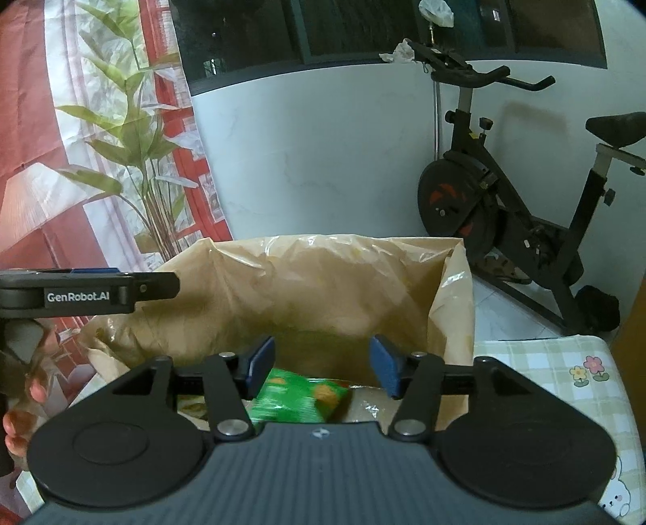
(1) Which is farther away in this picture, point <312, 362> or point <143, 49>?
Solution: Point <143, 49>.
(2) Depth reading at point <93, 200> in m?
Solution: About 0.484 metres.
(3) Work out how far point <270, 65> is from the camera's viewpoint. (Unit: m)
Solution: About 1.038 metres.
(4) Point <372, 325> or point <412, 218>: which one is nearer the camera?
Solution: Point <372, 325>.
(5) Please compute the straight-line distance between point <93, 200> and point <271, 40>. (Unit: m)
Solution: About 1.048 metres.
(6) What's the straight distance from point <143, 49> over to point <412, 218> in m?
Solution: About 1.396 metres.
